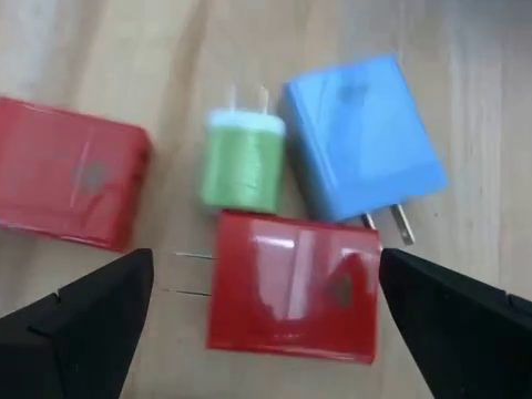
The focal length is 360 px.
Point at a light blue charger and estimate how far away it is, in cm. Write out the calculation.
Position in the image: (364, 156)
Edges: (299, 180), (425, 133)
Size in the image = sqrt((425 - 299)^2 + (180 - 133)^2) = 134 px
True size: about 4.7 cm
Distance from the camera = focal length * true size / size in the image = 360 * 4.7 / 134 = 12.6 cm
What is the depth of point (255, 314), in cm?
10.9
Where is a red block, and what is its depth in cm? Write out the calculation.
Position in the image: (297, 267)
Edges: (214, 279), (376, 295)
Size in the image = sqrt((376 - 214)^2 + (295 - 279)^2) = 163 px
True size: about 5.0 cm
Distance from the camera = focal length * true size / size in the image = 360 * 5.0 / 163 = 11.0 cm
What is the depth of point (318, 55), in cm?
16.1
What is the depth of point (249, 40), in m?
0.161
